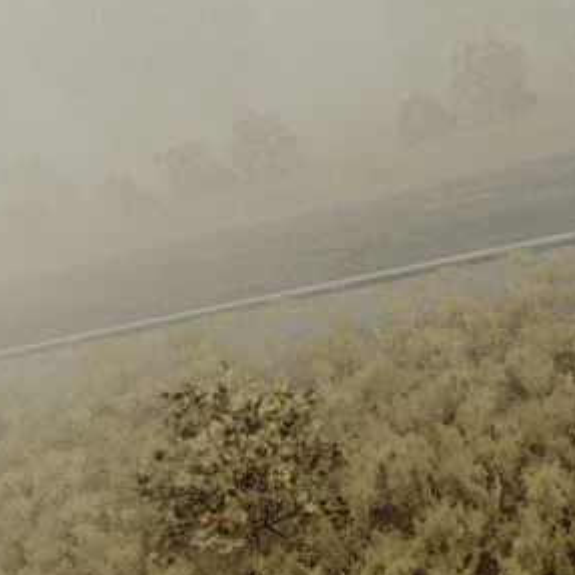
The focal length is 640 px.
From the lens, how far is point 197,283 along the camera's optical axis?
15076 mm

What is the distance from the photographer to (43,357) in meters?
13.6

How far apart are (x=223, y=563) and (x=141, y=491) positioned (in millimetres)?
1052

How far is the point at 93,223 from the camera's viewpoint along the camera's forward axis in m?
26.3

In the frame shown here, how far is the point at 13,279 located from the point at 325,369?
14629 millimetres

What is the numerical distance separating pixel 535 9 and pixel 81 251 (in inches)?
1141

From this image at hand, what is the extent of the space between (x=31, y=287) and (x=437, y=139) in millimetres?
16939

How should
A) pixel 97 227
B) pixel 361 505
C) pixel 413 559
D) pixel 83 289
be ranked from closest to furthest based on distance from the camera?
pixel 413 559, pixel 361 505, pixel 83 289, pixel 97 227

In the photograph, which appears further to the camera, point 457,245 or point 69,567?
point 457,245

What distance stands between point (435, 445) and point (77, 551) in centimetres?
407

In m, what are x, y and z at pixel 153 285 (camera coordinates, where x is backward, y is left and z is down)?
(-15.75, 3.35, -0.09)

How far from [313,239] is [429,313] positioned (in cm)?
570

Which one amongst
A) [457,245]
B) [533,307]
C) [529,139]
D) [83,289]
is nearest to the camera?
[533,307]

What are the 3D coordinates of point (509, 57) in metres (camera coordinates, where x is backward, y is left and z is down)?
(-25.31, -8.80, -9.23)

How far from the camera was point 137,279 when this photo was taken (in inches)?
653

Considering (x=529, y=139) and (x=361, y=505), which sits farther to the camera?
(x=529, y=139)

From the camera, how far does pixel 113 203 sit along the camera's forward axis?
25519 millimetres

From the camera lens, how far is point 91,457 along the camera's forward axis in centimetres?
936

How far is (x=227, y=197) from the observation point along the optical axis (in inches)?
962

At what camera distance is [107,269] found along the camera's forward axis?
18456 millimetres

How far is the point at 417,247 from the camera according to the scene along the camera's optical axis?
13686mm

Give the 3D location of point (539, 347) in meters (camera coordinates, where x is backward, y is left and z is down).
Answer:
(-8.95, -3.42, 0.79)

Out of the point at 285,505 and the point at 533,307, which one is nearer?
the point at 285,505
